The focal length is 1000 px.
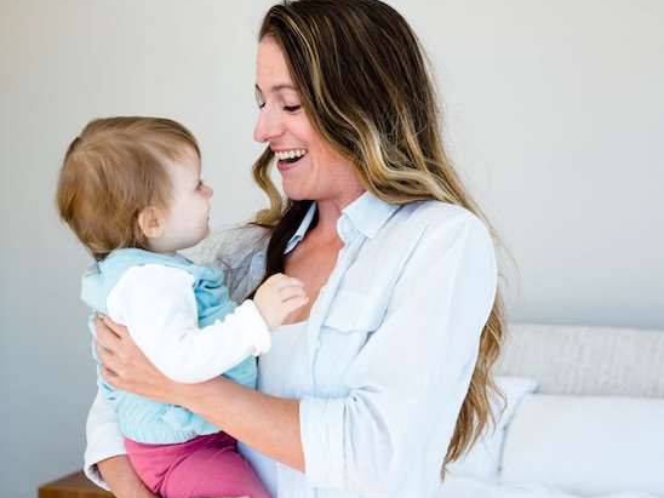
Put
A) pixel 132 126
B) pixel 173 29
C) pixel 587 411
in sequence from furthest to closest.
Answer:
pixel 173 29 > pixel 587 411 > pixel 132 126

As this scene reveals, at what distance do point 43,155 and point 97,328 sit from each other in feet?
8.62

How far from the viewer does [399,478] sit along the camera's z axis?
4.25 ft

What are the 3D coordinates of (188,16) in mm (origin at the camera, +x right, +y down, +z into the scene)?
(-542, -878, 3768)

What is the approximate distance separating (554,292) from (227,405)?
2.26m

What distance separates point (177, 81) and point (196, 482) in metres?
2.56

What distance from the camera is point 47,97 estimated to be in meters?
3.93

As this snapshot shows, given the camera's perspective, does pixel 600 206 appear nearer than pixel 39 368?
Yes

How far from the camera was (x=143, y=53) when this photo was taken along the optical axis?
3.84m

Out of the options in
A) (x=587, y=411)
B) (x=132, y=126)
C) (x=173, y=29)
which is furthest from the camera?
(x=173, y=29)

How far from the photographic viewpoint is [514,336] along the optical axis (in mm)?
3294

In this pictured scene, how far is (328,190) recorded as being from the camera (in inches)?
64.9

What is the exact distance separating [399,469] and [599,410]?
1.83 m

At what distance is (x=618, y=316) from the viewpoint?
10.9 feet

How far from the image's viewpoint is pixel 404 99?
155 cm

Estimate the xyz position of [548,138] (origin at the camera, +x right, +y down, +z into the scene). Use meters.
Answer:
(0.73, -0.37, 3.36)

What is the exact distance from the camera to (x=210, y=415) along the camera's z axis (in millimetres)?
1331

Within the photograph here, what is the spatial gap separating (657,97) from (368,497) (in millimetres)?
2234

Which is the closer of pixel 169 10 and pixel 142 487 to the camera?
pixel 142 487

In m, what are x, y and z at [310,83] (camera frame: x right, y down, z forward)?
(-0.03, -0.25, 1.53)

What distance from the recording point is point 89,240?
150cm

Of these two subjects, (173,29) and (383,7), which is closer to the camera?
(383,7)

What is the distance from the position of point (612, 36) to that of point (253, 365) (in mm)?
2187
